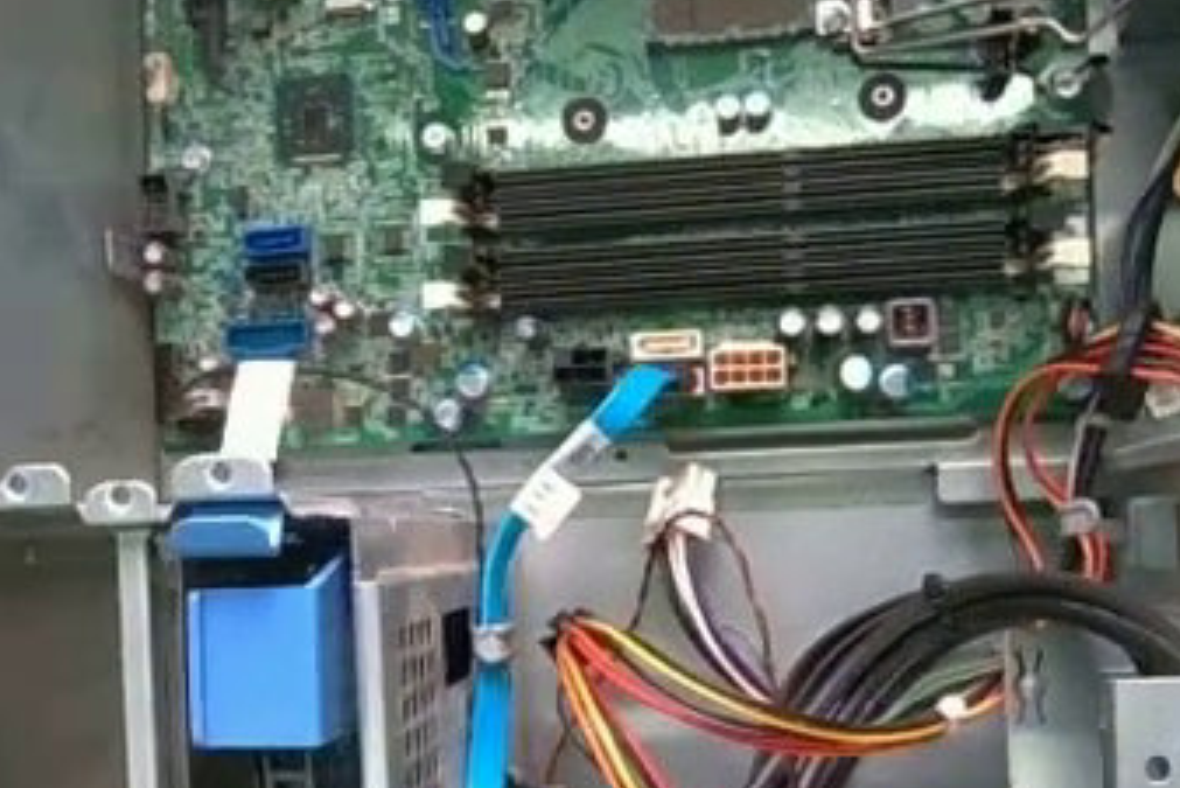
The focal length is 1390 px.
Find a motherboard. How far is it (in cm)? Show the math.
Position in the image: (600, 33)
Edges: (145, 71), (1087, 71)
Apparent size = 1087 - 145 = 942 px
True size ~ 24.4 cm
Distance = focal length * true size / apparent size = 1390 * 24.4 / 942 = 36.0 cm
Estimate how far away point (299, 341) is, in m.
0.369
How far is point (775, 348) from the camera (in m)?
0.342
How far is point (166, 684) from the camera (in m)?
0.238
